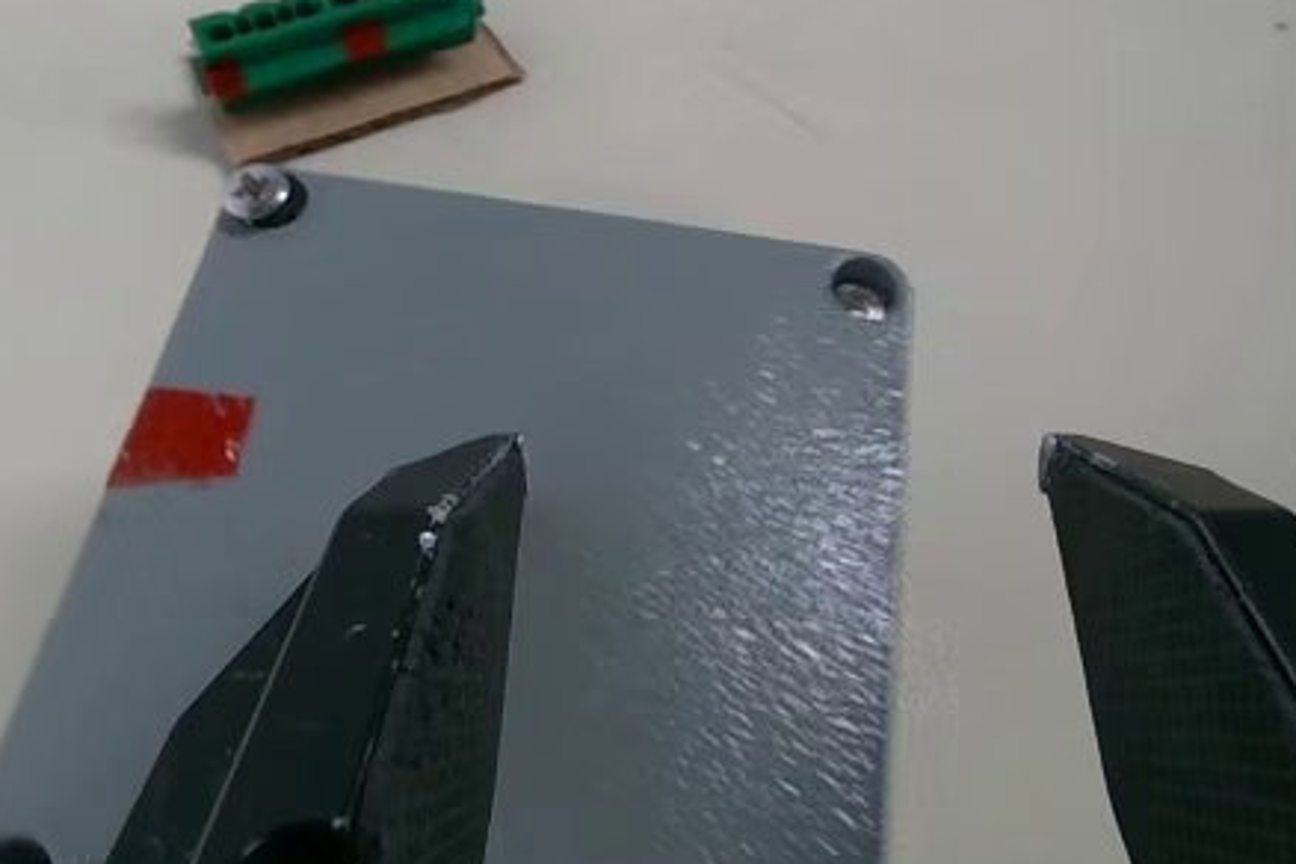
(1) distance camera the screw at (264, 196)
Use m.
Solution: 0.128 m
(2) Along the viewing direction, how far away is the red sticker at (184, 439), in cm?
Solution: 11.4 cm
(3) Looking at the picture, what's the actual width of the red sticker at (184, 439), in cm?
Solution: 1.1 cm
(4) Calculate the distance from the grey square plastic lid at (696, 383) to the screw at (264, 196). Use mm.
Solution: 52 mm
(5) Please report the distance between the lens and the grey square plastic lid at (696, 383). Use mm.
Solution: 123 mm
